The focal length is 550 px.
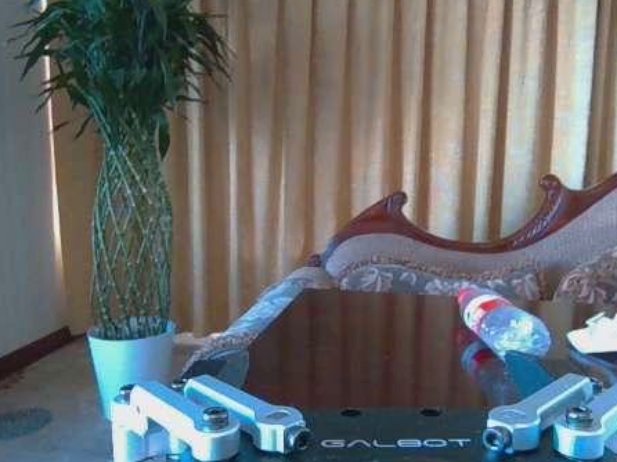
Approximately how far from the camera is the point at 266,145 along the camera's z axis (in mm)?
2715

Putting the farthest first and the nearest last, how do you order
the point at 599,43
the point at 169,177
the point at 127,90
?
the point at 169,177 > the point at 599,43 > the point at 127,90

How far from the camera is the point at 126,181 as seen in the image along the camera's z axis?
2088 millimetres

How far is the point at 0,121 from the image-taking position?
257.3 cm

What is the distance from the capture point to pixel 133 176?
6.895ft

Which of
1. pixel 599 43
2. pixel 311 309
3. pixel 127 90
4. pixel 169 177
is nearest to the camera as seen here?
pixel 311 309

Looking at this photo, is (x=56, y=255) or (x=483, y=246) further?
(x=56, y=255)

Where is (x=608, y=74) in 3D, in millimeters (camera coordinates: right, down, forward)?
(1354, -712, 2360)

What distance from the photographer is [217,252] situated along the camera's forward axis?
111.69 inches

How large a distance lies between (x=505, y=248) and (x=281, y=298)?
0.885 meters

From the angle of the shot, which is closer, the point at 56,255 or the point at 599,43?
the point at 599,43

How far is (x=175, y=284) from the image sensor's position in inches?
113.57

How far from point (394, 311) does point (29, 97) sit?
8.309 feet

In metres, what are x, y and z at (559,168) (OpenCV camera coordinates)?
(1.134, -0.285, 2.378)

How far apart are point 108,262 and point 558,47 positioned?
211.7 centimetres

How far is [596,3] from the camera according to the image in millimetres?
2283

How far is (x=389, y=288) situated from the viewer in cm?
180.5

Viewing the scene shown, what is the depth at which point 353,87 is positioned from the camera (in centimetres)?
259.1

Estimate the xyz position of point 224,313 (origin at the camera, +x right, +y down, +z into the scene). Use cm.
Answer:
(-43.3, 43.1, 289.4)

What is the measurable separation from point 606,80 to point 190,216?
6.848 ft

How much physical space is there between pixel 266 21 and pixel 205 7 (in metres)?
0.308

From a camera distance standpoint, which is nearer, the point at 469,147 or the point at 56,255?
the point at 469,147

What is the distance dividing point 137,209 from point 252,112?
86.6cm
